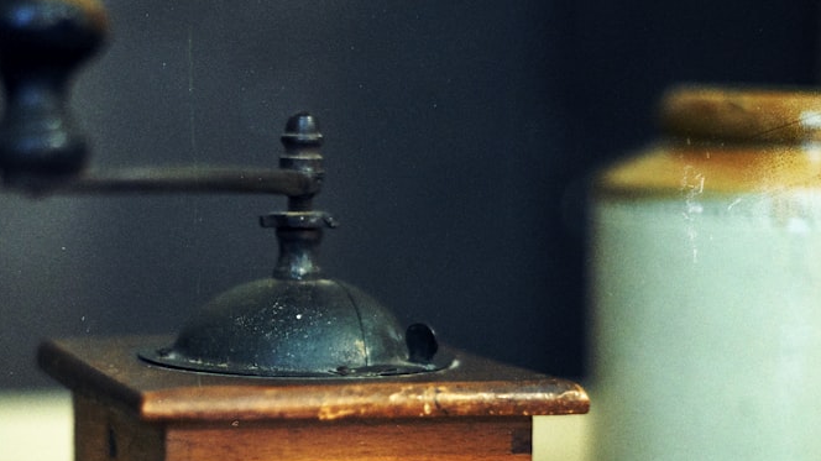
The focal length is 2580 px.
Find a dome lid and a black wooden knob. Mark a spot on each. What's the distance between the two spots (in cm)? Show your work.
Dome lid: at (299, 334), depth ≈ 80.0 cm
Black wooden knob: at (35, 74), depth ≈ 69.7 cm
Difference across the image ≈ 9.9 cm
Depth difference = 80.0 - 69.7 = 10.3 cm
Distance = √(difference across the image² + depth difference²) = √(9.9² + 10.3²) = 14.3 cm
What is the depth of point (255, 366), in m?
0.80
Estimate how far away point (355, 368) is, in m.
0.80
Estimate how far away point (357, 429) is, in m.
0.79
